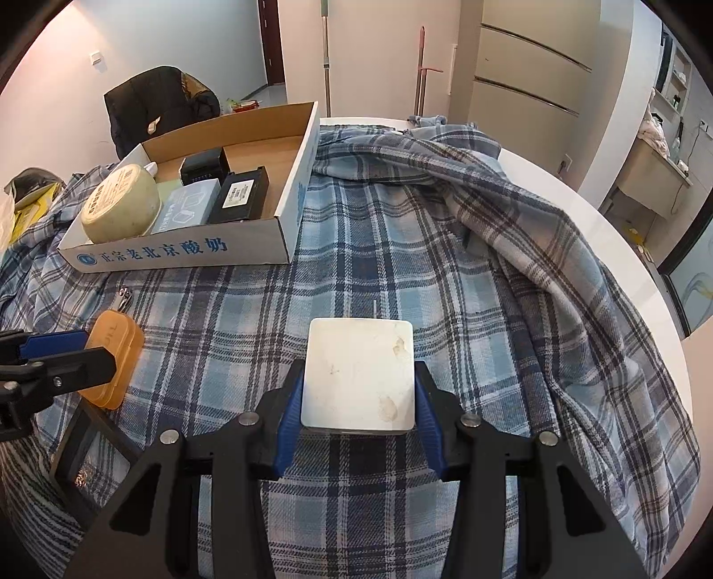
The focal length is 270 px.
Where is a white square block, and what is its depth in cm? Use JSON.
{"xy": [360, 362], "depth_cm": 10.9}
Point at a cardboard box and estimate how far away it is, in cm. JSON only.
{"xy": [276, 137], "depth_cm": 25.3}
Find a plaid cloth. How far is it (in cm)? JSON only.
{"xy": [414, 222], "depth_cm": 18.4}
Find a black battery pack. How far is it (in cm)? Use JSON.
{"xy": [241, 197], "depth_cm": 17.5}
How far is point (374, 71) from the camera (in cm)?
109.3
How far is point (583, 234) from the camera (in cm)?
19.6
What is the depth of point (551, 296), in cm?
12.2
